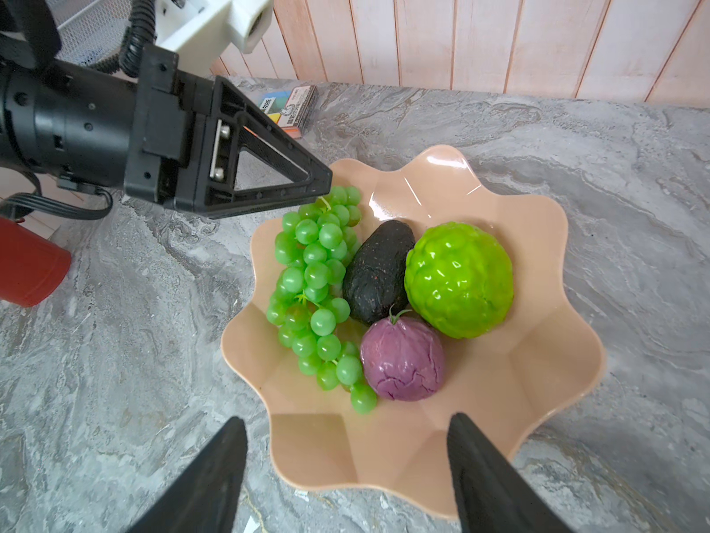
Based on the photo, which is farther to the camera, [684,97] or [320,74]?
[320,74]

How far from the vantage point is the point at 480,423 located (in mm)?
187

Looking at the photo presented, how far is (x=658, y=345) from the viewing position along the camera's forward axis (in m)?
0.215

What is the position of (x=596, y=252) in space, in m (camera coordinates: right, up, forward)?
(0.201, 0.011, 0.254)

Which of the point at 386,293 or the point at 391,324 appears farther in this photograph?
the point at 386,293

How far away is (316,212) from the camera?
248 millimetres

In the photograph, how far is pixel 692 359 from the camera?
20.6 centimetres

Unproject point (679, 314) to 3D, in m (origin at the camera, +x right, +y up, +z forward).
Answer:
(0.232, -0.032, 0.220)

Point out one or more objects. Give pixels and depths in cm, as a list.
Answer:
- fruit bowl [552,379]: 17.4 cm

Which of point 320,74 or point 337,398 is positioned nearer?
point 337,398

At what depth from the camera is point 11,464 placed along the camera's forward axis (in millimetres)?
305

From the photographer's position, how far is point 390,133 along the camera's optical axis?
0.389 meters

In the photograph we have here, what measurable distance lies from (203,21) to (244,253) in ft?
0.737

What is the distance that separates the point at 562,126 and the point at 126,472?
537mm

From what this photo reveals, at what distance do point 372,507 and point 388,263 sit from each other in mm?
164

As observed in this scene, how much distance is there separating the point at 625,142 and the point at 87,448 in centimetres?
59.8

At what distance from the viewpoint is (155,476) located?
10.33 inches

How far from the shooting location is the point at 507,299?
0.205m
